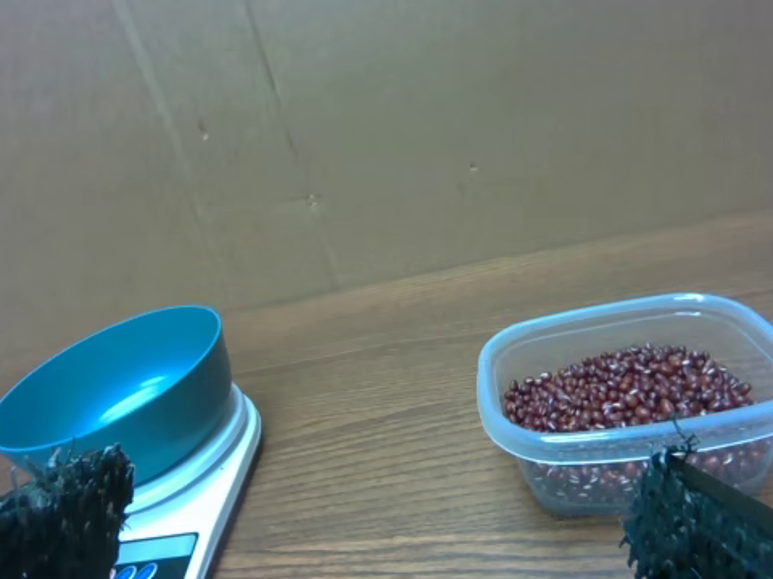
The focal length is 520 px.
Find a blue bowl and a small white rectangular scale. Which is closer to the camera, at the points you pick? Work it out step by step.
Blue bowl: at (132, 388), depth ~ 44.7 cm
Small white rectangular scale: at (184, 505), depth ~ 34.8 cm
Depths: 34.8 < 44.7
Answer: small white rectangular scale
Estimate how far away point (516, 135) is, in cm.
56.3
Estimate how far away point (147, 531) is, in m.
0.336
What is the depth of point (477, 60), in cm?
53.8
